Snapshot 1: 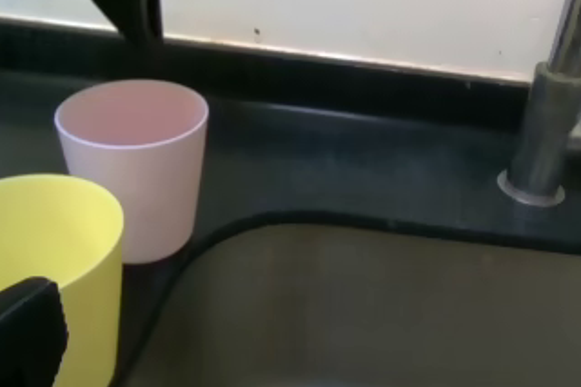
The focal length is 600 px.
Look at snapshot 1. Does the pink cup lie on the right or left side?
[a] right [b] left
[b] left

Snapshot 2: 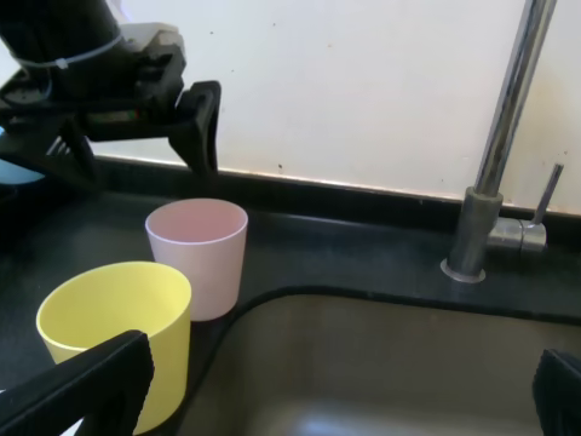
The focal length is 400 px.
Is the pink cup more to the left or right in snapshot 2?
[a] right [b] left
[b] left

